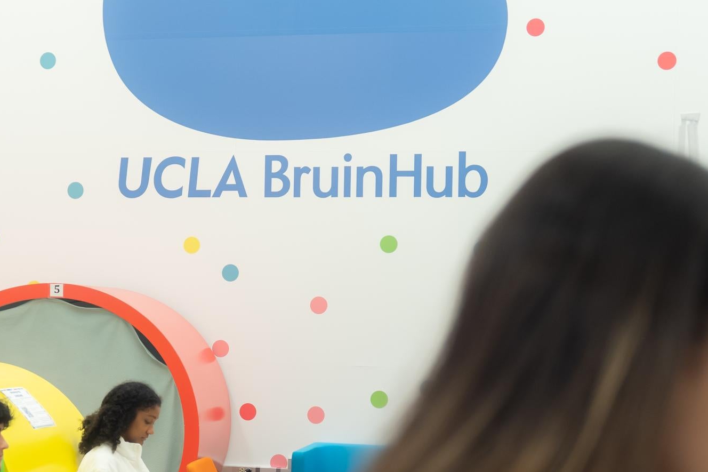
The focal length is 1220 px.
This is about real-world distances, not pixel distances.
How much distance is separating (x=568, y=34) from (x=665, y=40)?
0.48 meters

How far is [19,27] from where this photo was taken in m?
6.97

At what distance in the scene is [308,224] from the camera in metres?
6.75

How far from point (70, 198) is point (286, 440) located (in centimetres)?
184

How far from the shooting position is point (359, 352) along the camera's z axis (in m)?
6.66

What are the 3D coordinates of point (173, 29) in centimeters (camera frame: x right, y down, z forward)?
(-102, -116, 693)

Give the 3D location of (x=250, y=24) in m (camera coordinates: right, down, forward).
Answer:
(-0.58, -1.17, 6.89)

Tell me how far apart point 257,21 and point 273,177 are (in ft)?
2.88

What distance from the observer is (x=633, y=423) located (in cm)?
77

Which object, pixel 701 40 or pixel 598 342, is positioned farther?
pixel 701 40

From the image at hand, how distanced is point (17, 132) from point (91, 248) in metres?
0.80

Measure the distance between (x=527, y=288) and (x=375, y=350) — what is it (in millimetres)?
5898

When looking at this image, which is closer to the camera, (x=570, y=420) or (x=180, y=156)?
(x=570, y=420)

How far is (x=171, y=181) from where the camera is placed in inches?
269

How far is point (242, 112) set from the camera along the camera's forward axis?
684 cm

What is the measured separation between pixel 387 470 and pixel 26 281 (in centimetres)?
637

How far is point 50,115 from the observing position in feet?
22.7

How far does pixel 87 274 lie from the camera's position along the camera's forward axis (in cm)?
685

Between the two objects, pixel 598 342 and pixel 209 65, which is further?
pixel 209 65

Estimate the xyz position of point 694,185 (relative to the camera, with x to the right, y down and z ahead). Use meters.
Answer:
(0.22, -0.03, 0.83)

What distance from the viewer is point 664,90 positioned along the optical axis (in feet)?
21.7
